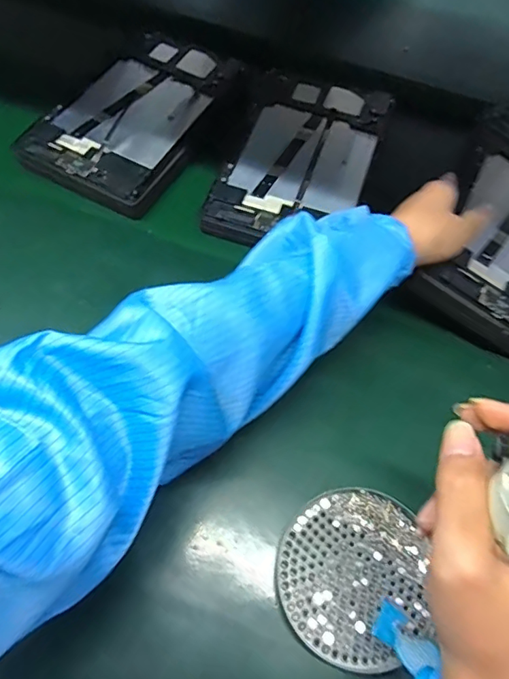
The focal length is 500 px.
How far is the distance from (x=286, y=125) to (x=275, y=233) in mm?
231

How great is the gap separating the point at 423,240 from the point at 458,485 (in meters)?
0.238

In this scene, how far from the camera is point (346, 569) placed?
0.357 meters

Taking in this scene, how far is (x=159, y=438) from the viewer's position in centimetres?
25.5

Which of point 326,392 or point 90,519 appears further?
point 326,392

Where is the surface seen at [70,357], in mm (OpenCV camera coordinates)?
(-89, 9, 244)

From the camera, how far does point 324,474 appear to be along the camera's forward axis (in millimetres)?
411

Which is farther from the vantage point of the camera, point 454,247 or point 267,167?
point 267,167

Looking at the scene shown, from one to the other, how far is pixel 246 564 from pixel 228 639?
0.049 meters

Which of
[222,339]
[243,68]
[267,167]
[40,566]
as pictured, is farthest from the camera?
[243,68]

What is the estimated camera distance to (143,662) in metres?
0.344

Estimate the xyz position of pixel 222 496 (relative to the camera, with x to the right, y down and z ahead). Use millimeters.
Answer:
(-25, 122, 387)

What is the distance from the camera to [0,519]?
20.0cm

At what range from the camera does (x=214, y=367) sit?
29.3cm

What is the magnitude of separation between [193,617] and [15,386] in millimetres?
227

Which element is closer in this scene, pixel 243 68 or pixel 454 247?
pixel 454 247

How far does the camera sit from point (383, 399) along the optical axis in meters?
0.429

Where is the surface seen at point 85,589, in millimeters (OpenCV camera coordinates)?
(-90, 134, 269)

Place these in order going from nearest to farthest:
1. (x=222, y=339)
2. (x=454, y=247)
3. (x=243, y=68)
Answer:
(x=222, y=339) → (x=454, y=247) → (x=243, y=68)

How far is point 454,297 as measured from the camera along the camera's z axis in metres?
0.420

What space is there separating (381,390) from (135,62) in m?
0.482

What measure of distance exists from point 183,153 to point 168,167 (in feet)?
0.090

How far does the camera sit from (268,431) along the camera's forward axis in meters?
0.413
